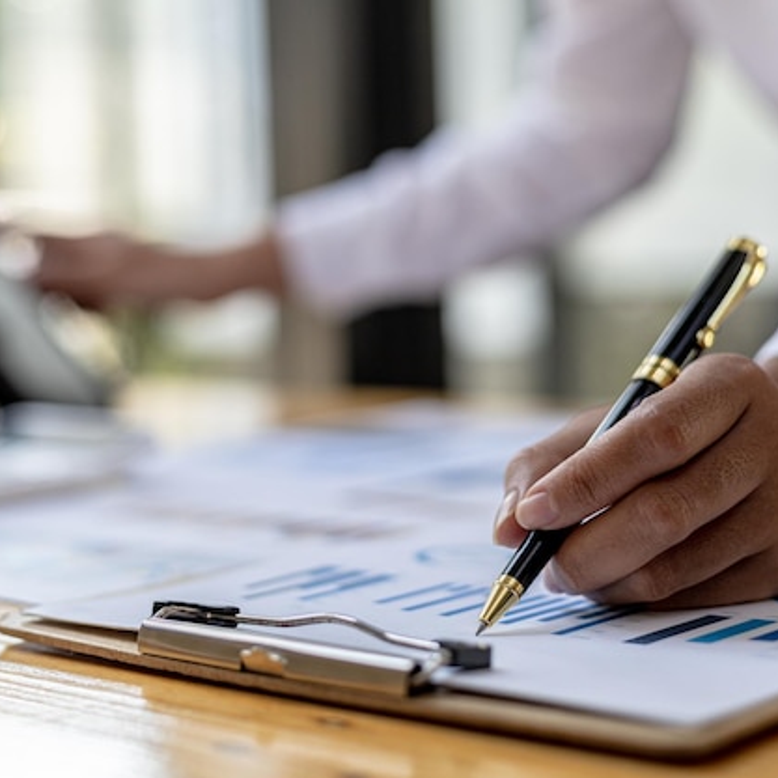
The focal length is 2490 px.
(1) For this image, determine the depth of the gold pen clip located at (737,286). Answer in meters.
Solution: 0.733
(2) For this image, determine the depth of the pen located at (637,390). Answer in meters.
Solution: 0.716
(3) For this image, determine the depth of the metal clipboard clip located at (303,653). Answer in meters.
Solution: 0.629
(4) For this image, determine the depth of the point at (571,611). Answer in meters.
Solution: 0.685
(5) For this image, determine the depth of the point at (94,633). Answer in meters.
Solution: 0.683
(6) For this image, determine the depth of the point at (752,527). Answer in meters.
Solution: 0.690
